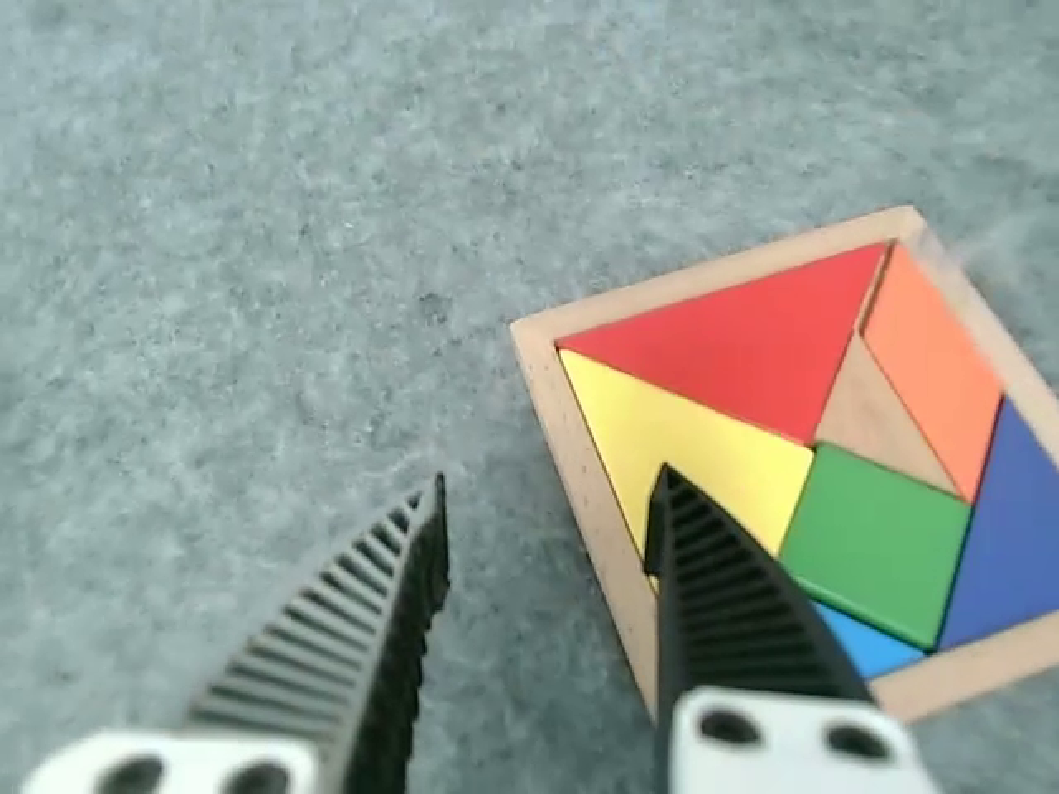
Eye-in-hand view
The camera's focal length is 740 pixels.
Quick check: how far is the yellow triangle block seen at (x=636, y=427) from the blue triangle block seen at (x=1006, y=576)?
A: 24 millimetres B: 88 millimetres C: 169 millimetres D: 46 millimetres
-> B
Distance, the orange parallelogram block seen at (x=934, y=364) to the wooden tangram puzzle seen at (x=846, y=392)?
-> 24 millimetres
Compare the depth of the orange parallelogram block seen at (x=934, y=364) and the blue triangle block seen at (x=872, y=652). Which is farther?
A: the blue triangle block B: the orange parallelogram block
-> B
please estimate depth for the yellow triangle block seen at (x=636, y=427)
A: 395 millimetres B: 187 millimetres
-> B
